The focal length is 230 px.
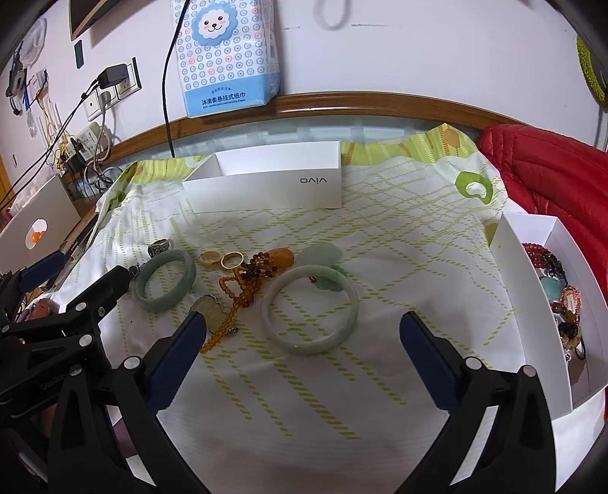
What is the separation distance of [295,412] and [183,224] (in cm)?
24.3

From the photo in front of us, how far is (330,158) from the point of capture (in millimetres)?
297

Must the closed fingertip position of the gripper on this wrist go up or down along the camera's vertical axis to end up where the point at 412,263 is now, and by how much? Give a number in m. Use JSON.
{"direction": "up", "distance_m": 0.025}

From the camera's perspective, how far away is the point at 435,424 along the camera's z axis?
90 mm

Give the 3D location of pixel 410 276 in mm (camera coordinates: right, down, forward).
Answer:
(86, 22, 170)

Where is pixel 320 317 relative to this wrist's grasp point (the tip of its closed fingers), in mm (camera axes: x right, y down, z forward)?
(12, 11, 27)

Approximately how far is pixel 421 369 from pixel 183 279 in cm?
19.0

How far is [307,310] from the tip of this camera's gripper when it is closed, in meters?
0.03

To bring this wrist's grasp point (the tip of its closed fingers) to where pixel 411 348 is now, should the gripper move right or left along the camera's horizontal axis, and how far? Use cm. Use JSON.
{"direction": "right", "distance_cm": 4.8}

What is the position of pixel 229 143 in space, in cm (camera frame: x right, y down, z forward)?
(-14.2, -20.6, 41.0)

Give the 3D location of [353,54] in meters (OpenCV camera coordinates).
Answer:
(0.085, -0.320, 0.279)

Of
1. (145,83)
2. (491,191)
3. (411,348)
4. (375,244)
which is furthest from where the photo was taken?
(145,83)

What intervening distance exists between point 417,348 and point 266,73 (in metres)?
0.36

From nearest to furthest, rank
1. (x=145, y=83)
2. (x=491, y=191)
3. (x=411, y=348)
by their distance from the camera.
(x=411, y=348) → (x=491, y=191) → (x=145, y=83)

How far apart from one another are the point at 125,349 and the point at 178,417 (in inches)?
3.30

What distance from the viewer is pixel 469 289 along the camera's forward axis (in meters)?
0.15

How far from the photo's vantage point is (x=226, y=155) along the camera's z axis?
0.31 meters

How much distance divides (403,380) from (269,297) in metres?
0.11

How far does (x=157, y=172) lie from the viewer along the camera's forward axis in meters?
0.40

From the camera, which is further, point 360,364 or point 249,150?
point 249,150

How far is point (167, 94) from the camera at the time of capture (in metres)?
0.35

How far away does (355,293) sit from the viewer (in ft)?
0.52

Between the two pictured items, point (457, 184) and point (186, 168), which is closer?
point (457, 184)

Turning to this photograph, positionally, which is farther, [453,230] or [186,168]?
[186,168]

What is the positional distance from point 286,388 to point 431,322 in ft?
0.34

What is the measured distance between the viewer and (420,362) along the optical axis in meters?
0.08

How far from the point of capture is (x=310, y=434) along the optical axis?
100mm
